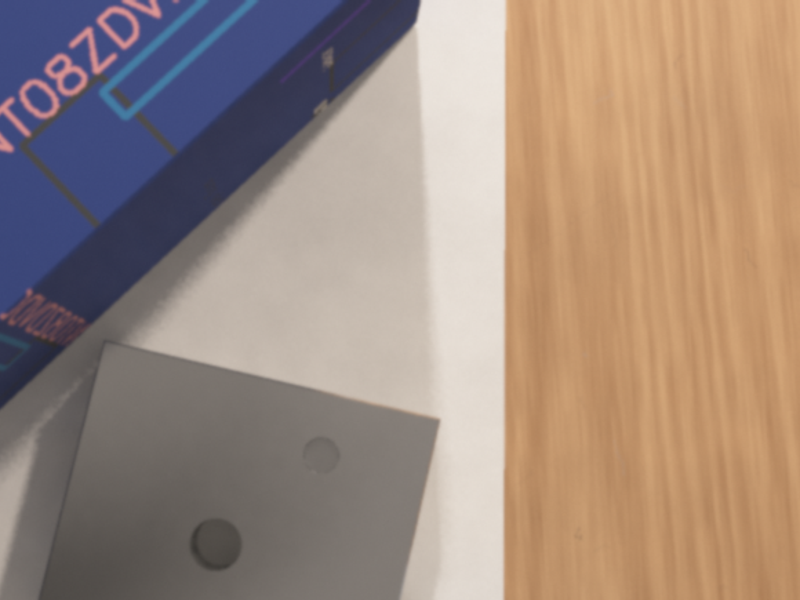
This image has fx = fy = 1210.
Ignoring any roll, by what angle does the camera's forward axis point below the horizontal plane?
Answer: 82°
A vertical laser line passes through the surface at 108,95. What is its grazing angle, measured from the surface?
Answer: 90°
